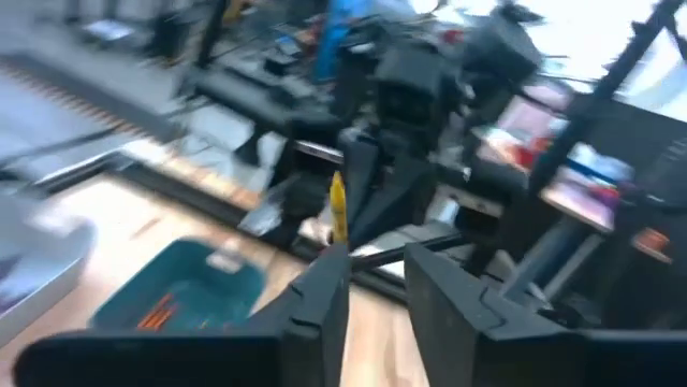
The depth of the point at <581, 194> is 215.1cm.
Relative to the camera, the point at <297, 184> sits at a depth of 64.7cm.
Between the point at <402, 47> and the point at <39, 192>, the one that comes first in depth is the point at <402, 47>.
